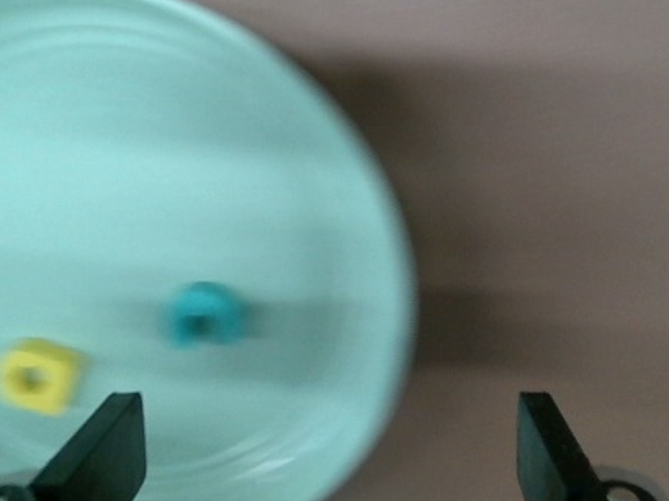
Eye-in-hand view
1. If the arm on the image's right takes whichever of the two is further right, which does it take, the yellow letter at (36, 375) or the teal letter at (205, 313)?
the teal letter
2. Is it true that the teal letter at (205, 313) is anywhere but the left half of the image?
no
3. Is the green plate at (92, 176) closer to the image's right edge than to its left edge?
no
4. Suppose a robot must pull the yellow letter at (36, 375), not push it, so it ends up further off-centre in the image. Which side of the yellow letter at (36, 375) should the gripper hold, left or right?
left
